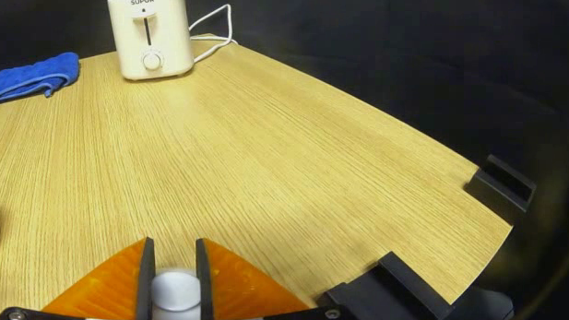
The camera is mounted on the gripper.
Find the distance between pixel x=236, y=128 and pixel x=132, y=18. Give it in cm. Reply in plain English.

Pixel x=236, y=128 and pixel x=132, y=18 are 27.3 centimeters apart.

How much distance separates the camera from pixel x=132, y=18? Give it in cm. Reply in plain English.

In this image, the depth of pixel x=132, y=18 is roughly 36.5 centimeters.

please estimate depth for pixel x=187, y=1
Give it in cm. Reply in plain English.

Pixel x=187, y=1 has a depth from the camera of 61.3 centimeters.

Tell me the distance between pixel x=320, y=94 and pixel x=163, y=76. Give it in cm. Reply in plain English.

The segment joining pixel x=320, y=94 and pixel x=163, y=76 has a length of 26.0 centimeters.

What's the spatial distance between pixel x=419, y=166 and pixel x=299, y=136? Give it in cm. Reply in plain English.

The segment joining pixel x=419, y=166 and pixel x=299, y=136 has a length of 13.6 centimeters.

